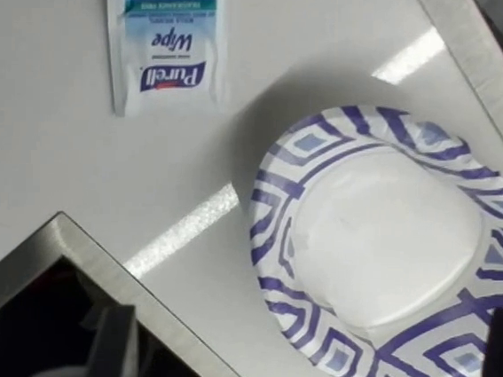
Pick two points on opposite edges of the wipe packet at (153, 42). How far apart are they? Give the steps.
True size: about 5.0 cm
Edge pixels: (108, 46), (225, 38)
Apparent size = sqrt((225 - 108)^2 + (46 - 38)^2) = 117 px
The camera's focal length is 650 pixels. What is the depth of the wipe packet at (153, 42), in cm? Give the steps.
Distance = focal length * true size / apparent size = 650 * 5.0 / 117 = 27.8 cm
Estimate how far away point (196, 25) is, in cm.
27.3
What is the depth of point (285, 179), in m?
0.286
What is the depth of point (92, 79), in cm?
28.4
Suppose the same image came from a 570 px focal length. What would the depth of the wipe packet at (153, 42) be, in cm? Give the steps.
Distance = focal length * true size / apparent size = 570 * 5.0 / 117 = 24.4 cm
